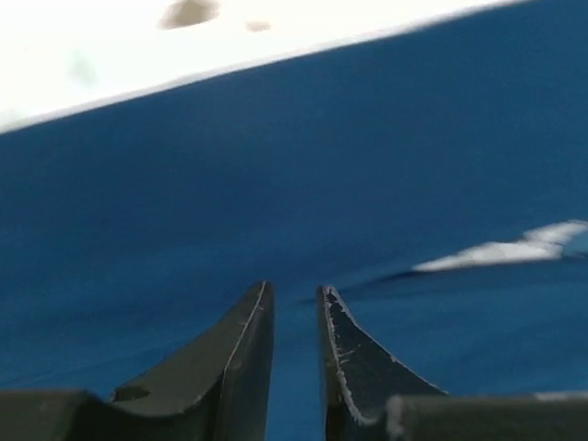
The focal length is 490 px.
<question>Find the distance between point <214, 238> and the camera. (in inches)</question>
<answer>Point <214, 238> sits about 7.8 in away.</answer>
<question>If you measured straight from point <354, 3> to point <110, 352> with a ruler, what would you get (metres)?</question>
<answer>About 0.172 m apart.</answer>
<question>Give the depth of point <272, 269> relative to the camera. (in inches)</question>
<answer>The depth is 8.1 in.</answer>
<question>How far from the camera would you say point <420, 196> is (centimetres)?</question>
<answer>It's about 20.2 cm away.</answer>
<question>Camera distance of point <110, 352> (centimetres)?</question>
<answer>About 21.2 cm.</answer>
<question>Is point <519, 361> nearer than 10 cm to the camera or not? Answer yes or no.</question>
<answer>No</answer>
